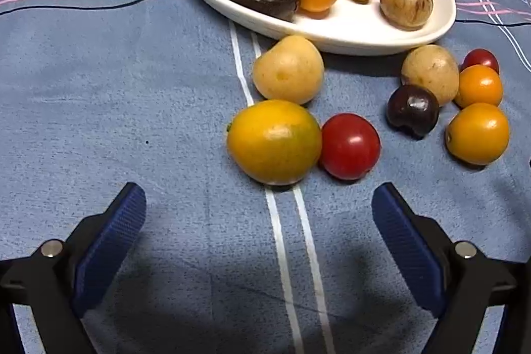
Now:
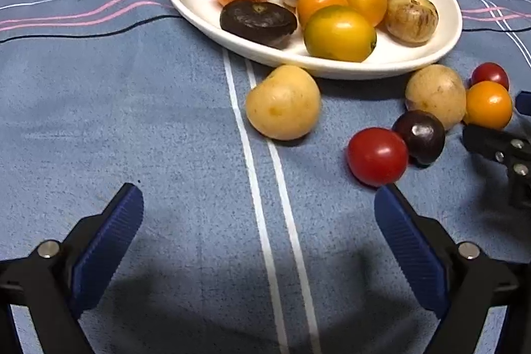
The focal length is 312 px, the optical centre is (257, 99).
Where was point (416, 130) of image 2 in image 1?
[411, 102]
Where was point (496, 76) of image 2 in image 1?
[487, 61]
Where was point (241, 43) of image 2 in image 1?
[250, 14]
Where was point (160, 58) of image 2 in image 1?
[168, 30]
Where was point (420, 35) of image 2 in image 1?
[416, 20]
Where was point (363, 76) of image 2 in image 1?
[362, 51]
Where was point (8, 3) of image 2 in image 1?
out of view
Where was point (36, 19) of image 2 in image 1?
out of view
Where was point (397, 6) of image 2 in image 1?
out of view
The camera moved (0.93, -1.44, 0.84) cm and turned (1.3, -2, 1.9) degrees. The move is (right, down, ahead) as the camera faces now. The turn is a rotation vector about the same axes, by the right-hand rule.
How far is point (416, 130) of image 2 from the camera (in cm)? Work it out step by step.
Match in image 1: (411, 102)
Lens distortion: too large to triangulate
Estimated depth ~ 15.0 cm
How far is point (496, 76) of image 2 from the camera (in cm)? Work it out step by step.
Match in image 1: (487, 61)
Lens distortion: too large to triangulate
Estimated depth ~ 17.8 cm
